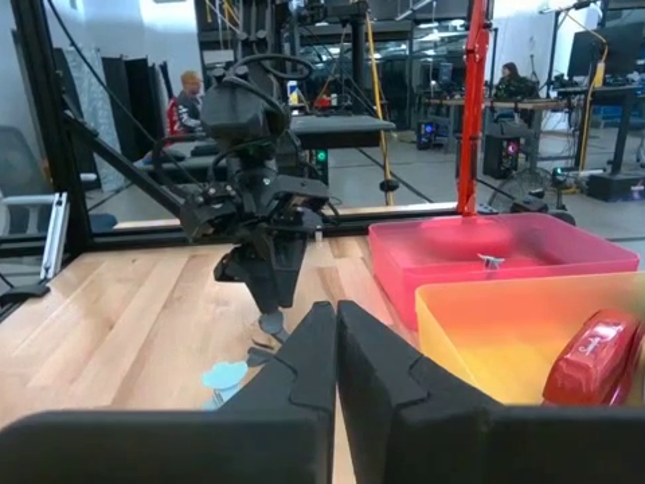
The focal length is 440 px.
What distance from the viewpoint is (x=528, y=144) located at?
4.04 metres

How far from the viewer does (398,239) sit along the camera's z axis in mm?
636

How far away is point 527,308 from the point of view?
1.421ft

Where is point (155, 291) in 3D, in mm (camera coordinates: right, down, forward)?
(-227, 66, 574)

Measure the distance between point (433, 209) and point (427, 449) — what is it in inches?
31.94

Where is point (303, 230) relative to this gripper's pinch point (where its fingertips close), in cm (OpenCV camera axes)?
(-2.3, -3.0, 30.5)

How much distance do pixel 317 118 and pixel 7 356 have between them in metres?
1.17

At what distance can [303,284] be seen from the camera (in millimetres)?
588

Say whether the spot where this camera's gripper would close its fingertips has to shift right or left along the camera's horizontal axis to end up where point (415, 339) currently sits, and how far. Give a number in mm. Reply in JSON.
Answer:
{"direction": "right", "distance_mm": 92}

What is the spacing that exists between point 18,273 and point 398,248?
1.972 feet

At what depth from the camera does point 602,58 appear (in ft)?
11.92

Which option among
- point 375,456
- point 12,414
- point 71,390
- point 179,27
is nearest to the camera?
point 375,456

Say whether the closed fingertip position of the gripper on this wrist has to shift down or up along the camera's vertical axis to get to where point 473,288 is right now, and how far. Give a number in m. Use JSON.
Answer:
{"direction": "down", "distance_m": 0.025}

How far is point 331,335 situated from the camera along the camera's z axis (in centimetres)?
8.3

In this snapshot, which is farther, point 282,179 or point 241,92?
point 241,92

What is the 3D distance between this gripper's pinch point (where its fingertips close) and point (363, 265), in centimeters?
53.3

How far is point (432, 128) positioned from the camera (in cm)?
579.6

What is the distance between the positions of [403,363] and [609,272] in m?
0.48

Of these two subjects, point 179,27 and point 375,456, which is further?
point 179,27

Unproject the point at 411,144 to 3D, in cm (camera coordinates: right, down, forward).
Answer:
(124.3, -136.6, 619.8)

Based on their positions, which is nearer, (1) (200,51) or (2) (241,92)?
(2) (241,92)

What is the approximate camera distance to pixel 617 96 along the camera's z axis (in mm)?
3722

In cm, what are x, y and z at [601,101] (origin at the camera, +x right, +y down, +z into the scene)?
(231.1, -116.6, 374.3)

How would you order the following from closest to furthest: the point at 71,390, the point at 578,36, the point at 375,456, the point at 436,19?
the point at 375,456 < the point at 71,390 < the point at 578,36 < the point at 436,19

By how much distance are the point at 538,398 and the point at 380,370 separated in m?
0.35

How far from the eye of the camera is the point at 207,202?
0.40 metres

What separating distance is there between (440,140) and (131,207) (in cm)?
417.5
